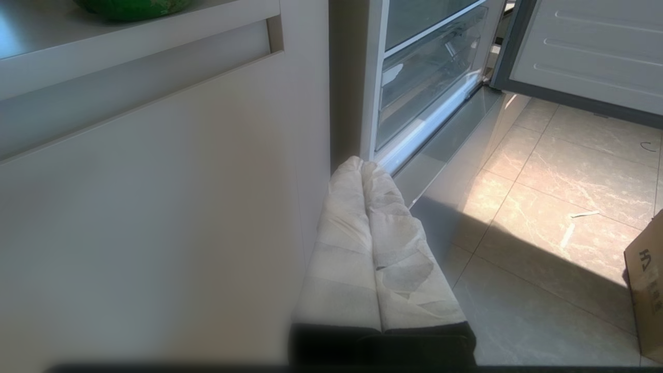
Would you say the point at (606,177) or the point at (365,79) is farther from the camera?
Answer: The point at (606,177).
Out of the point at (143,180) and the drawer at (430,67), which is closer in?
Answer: The point at (143,180).
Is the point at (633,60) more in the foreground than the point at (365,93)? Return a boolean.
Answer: False
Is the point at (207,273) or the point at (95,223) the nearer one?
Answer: The point at (95,223).
